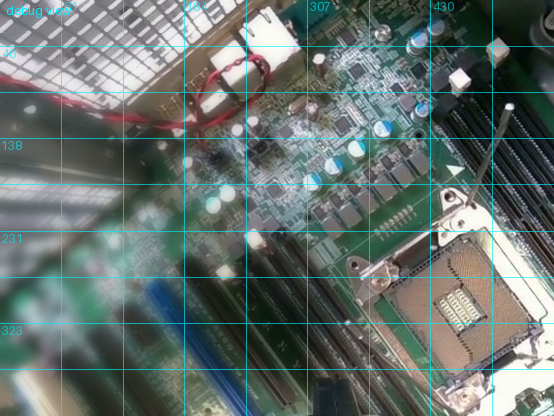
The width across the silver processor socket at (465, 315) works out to 79 mm.
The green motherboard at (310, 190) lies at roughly 195 mm from the camera.
